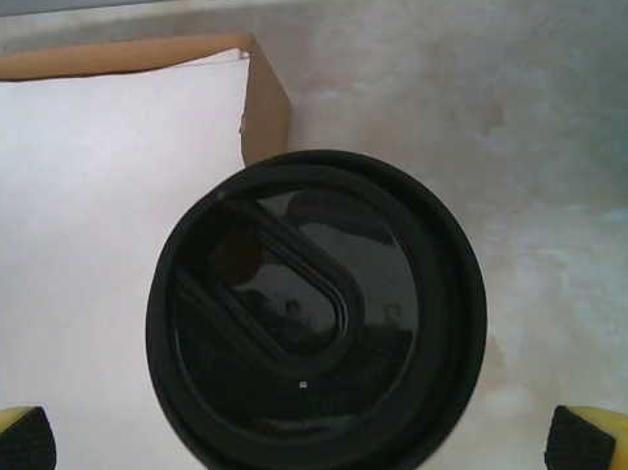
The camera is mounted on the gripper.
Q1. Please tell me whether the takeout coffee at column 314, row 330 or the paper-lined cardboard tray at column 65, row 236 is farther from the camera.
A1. The paper-lined cardboard tray sits farther back.

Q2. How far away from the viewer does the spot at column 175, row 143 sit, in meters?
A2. Estimated at 0.230 m.

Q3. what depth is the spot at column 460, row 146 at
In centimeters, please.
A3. The depth is 24.7 cm.

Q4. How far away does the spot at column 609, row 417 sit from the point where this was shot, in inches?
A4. Roughly 3.3 in.

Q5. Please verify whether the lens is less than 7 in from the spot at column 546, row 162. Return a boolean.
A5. False

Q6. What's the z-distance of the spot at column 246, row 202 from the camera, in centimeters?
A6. 12.5 cm from the camera.

